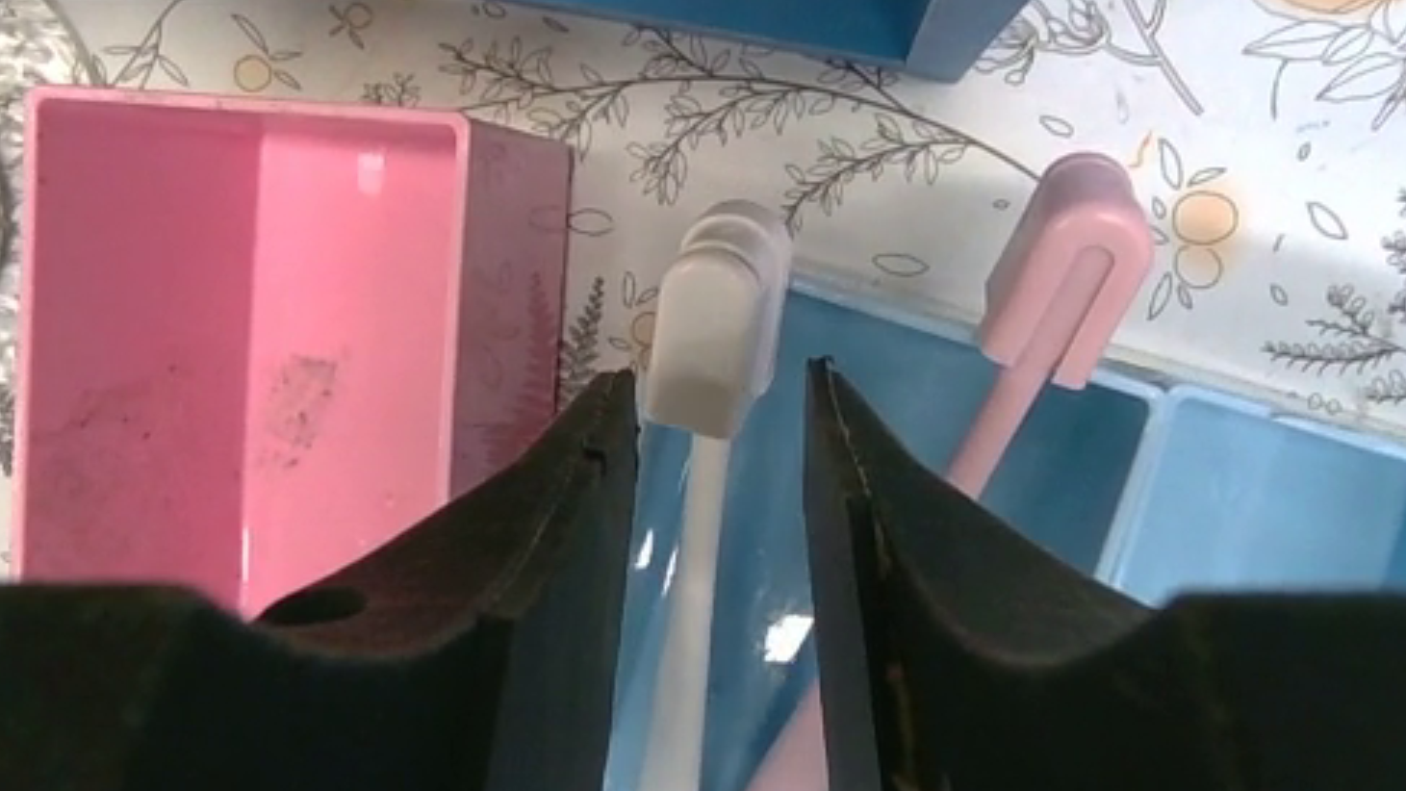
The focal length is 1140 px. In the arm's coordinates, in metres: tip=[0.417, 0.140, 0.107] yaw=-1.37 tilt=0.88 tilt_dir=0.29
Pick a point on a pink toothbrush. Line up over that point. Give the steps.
Pink toothbrush: pixel (1069, 269)
Spot straight below the gripper: (720, 395)
Offset right in the image ≈ 0.046 m
Offset up in the image ≈ 0.017 m
Image right, in the arm's axes = (cos(yaw), sin(yaw)) = (cos(-1.37), sin(-1.37)) = (0.199, -0.980)
Image up, in the arm's axes = (-sin(yaw), cos(yaw)) = (0.980, 0.199)
Move = offset right · image right + offset up · image up = 0.046 · (0.199, -0.980) + 0.017 · (0.980, 0.199) = (0.026, -0.042) m
Goal = tip + move = (0.417, 0.140) + (0.026, -0.042) = (0.443, 0.098) m
Distance to move = √(0.026² + (-0.042)²) = 0.049 m
Already lined up (within 0.02 m)? 0.049 ≥ 0.02, so no
